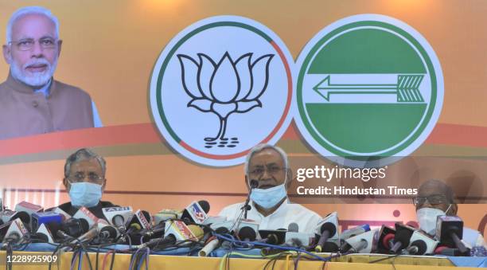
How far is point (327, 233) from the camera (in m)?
4.61
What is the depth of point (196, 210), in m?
5.62
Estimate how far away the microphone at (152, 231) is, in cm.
489.5
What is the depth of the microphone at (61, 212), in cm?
551.6
